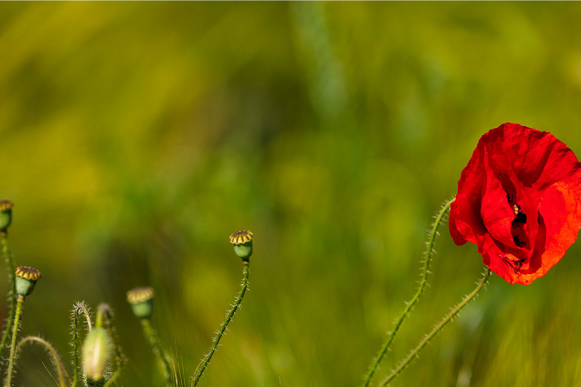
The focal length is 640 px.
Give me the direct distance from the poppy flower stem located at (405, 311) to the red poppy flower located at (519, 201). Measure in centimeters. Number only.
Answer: 6.4
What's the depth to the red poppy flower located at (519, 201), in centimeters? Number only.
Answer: 25.6
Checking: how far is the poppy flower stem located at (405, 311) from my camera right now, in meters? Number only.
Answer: 0.254
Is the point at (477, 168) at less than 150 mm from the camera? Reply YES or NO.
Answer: NO
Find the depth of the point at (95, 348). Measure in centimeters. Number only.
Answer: 23.9
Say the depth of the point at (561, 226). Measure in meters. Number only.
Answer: 0.254
